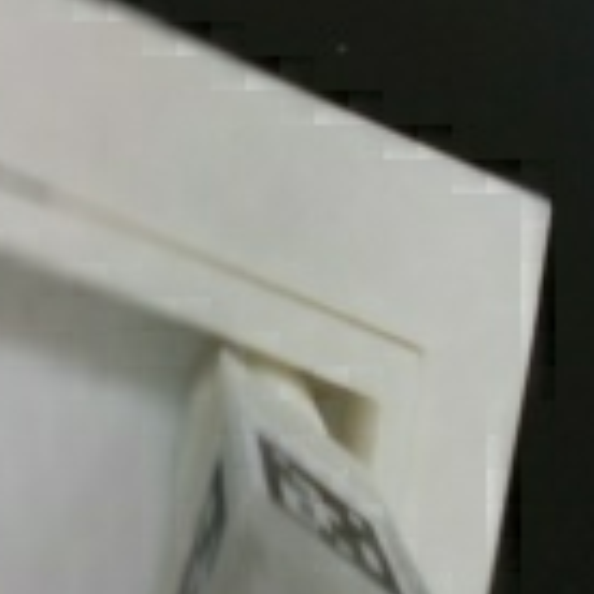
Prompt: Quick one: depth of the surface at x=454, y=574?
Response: 13.4 centimetres.

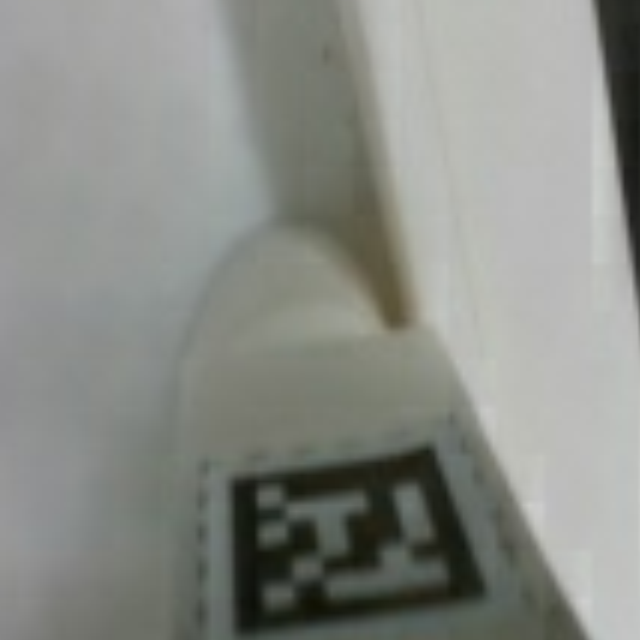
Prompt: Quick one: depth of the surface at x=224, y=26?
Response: 14.1 centimetres.

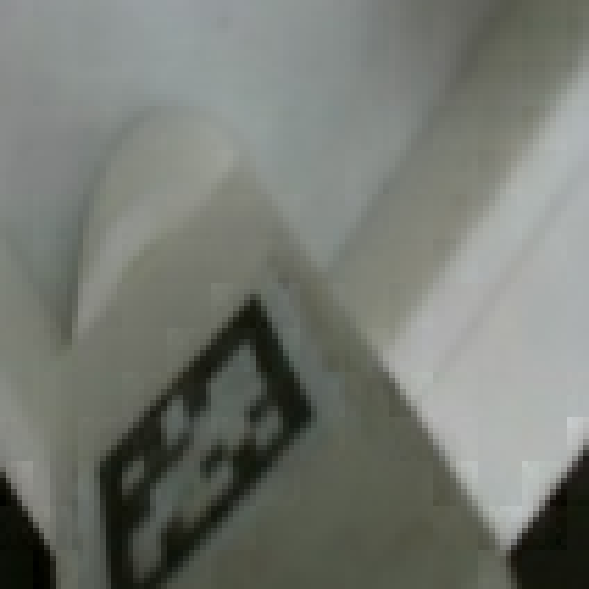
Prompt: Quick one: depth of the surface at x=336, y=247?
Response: 15.5 centimetres.

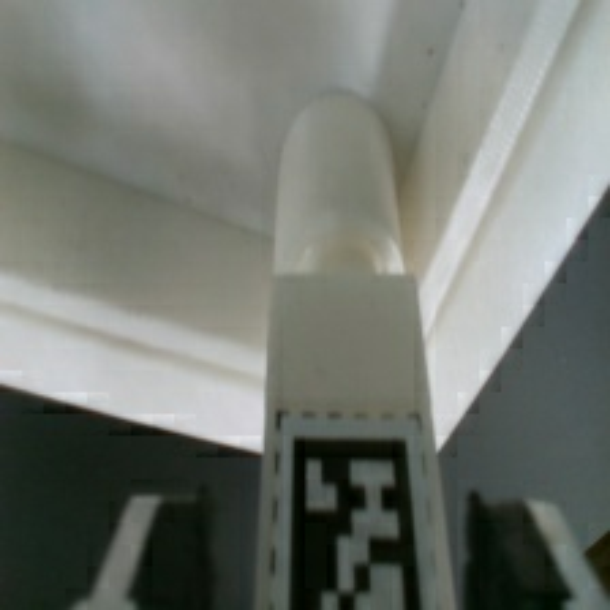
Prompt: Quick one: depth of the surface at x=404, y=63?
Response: 11.1 centimetres.

